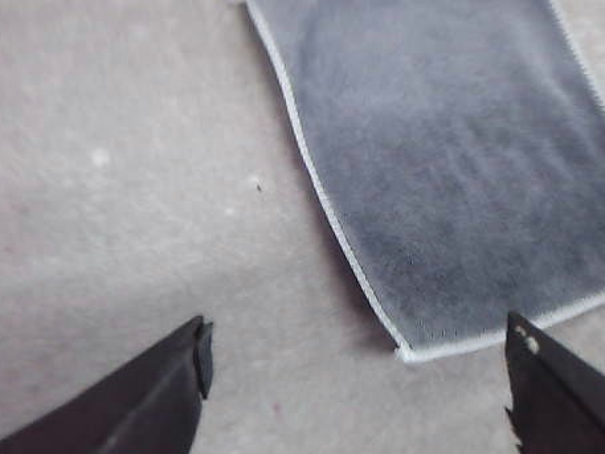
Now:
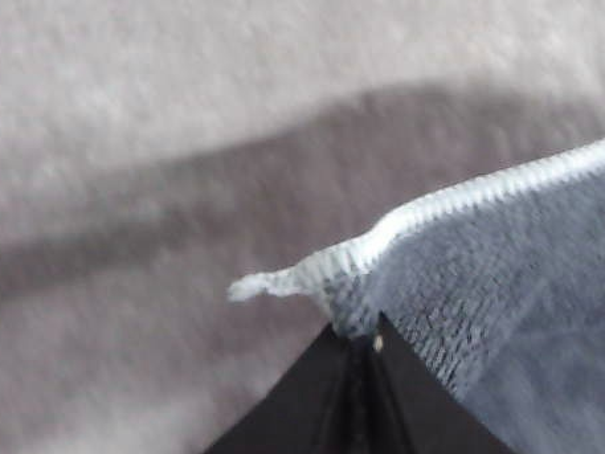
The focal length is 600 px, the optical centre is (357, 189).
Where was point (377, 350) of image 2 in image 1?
on the gripper
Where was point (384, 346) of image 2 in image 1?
on the gripper
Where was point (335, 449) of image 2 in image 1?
on the gripper
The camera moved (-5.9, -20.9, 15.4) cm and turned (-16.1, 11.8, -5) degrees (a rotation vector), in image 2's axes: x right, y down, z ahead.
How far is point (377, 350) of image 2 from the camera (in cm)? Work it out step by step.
In image 1: it moves with the camera, so can't triangulate
Estimated depth ≈ 10.9 cm
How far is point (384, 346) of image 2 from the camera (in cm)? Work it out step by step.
In image 1: it moves with the camera, so can't triangulate
Estimated depth ≈ 11.0 cm
